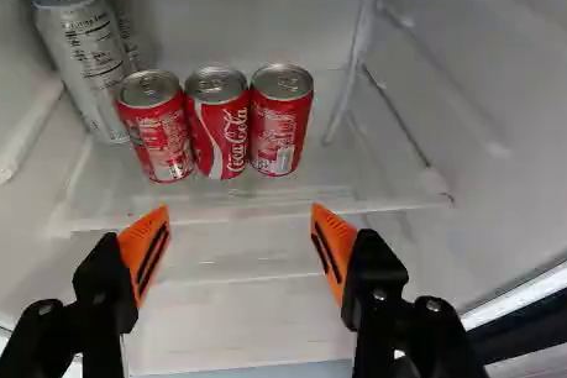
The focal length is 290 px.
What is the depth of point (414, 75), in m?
0.337
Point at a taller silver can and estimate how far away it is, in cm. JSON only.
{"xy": [75, 25], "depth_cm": 24.7}
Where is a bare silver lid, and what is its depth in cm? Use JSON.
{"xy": [279, 80], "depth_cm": 26.7}
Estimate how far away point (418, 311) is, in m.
0.115
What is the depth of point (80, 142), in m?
0.345
